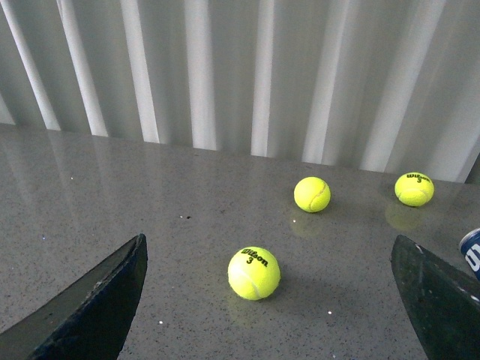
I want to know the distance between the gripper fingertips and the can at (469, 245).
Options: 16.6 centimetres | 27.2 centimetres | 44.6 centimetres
44.6 centimetres
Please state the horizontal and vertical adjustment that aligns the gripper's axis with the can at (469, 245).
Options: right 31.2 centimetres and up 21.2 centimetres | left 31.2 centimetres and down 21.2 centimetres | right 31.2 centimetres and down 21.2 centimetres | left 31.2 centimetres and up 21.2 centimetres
right 31.2 centimetres and down 21.2 centimetres
